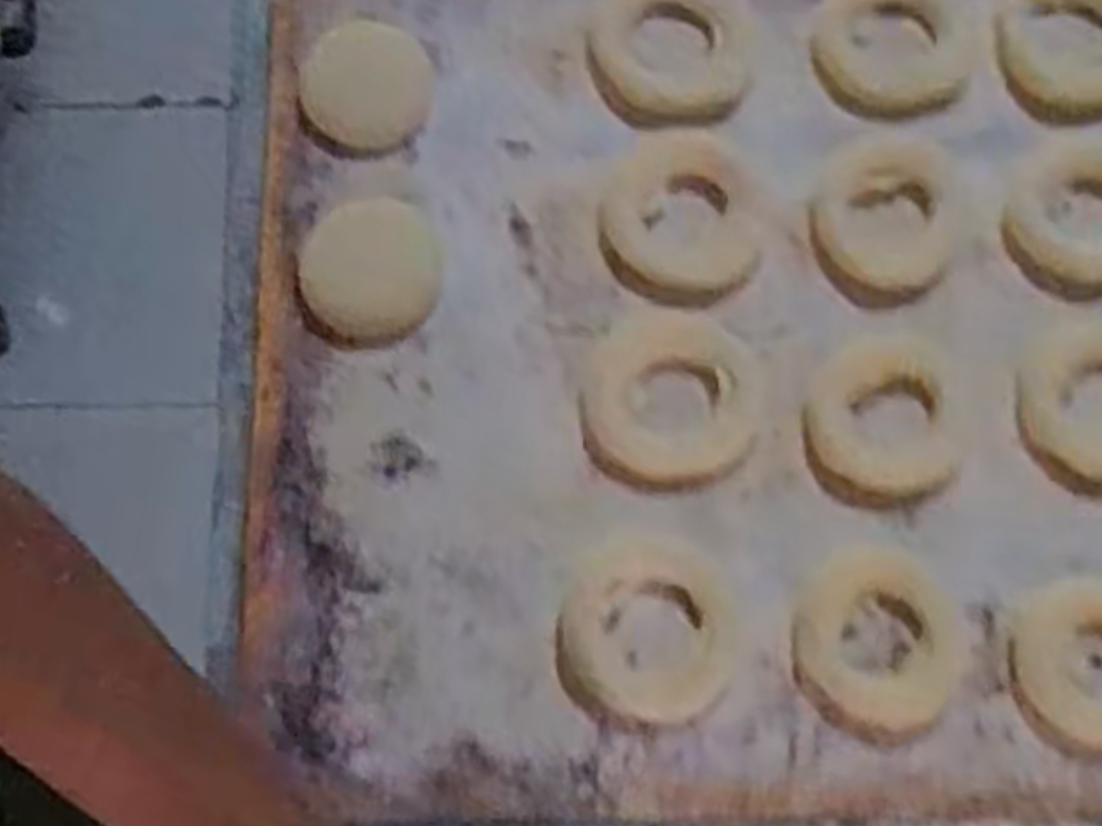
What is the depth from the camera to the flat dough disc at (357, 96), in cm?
64.6
